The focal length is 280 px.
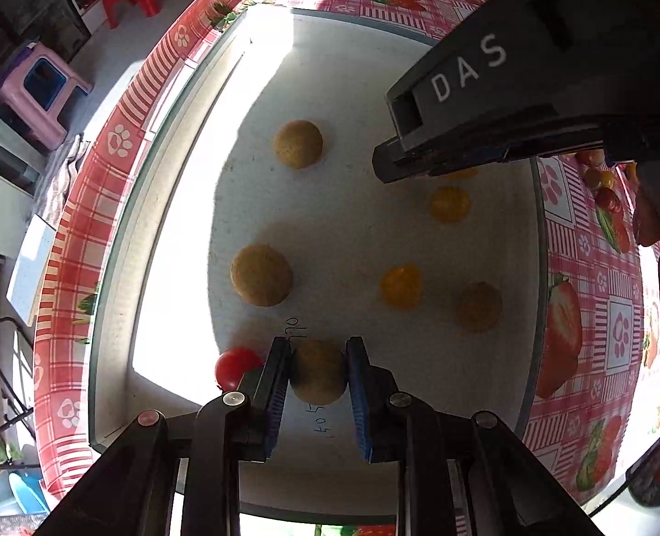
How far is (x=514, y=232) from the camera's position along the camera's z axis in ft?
0.488

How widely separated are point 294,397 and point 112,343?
0.303 feet

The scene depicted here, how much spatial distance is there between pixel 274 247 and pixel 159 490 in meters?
0.113

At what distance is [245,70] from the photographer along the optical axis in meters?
0.158

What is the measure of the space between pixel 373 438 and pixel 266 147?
0.147m

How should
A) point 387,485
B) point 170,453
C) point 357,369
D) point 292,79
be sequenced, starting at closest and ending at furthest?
1. point 170,453
2. point 357,369
3. point 387,485
4. point 292,79

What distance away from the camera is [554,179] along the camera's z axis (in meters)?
0.176

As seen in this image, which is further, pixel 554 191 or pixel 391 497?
pixel 554 191

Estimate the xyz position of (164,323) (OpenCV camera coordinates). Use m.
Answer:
(-0.082, 0.028, 0.123)

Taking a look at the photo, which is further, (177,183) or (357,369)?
(177,183)

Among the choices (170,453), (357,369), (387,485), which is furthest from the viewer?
(387,485)

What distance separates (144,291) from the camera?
12.5 centimetres

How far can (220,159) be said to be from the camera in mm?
143

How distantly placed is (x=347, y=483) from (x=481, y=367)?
0.096m

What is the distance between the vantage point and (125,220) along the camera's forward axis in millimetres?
101

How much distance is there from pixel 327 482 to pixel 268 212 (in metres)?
0.144

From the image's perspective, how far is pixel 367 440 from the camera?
6.6 centimetres

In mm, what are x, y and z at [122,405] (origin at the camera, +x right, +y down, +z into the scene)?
(-110, 73, 109)

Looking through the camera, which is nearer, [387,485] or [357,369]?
[357,369]

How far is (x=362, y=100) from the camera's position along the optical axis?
161 millimetres

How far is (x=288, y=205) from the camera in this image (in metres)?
0.141

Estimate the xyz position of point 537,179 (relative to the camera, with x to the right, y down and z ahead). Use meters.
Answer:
(0.127, -0.054, 0.133)

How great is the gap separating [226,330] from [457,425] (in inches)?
4.16
